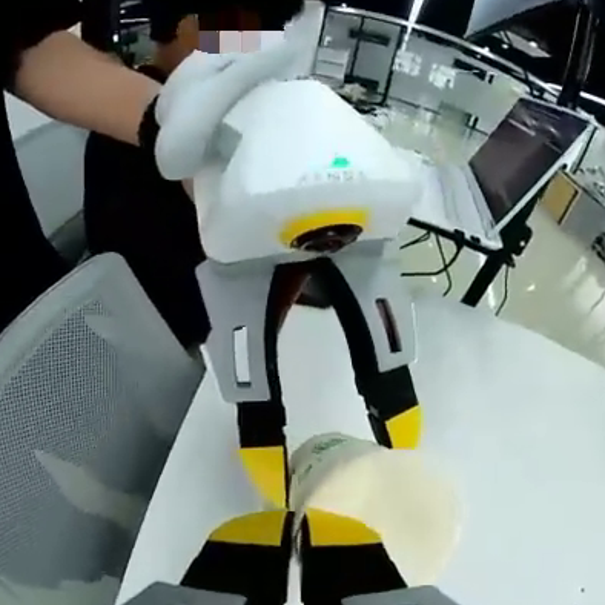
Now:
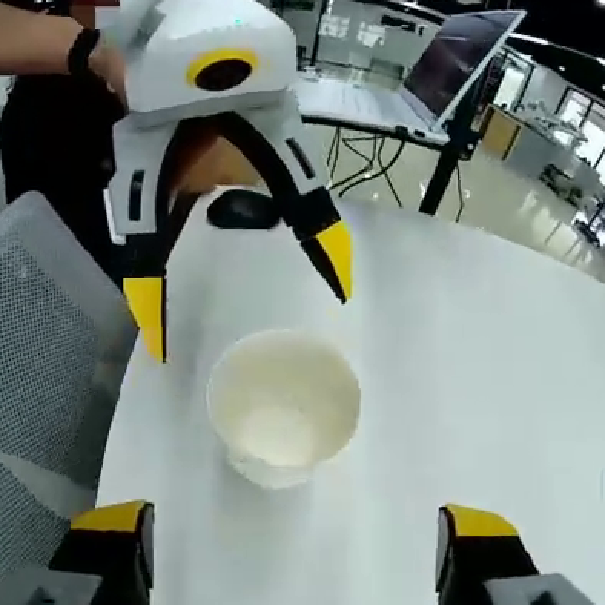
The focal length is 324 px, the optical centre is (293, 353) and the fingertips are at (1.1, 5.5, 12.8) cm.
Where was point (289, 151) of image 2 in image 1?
[377, 312]
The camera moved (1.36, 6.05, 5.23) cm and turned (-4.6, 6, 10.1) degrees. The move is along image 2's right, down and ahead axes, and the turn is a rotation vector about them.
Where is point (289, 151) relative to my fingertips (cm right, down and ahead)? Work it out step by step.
Match in image 1: (377, 312)
Lens distortion: too large to triangulate
Depth ≈ 15.2 cm
Right of the camera ≈ -0.2 cm
Down from the camera ≈ -11.1 cm
Offset = (right, down, depth) - fingertips = (-0.2, -11.1, 15.2) - (1.1, 5.5, 12.8) = (-1.3, -16.6, 2.4) cm
Would the fingertips close on that exact spot? no
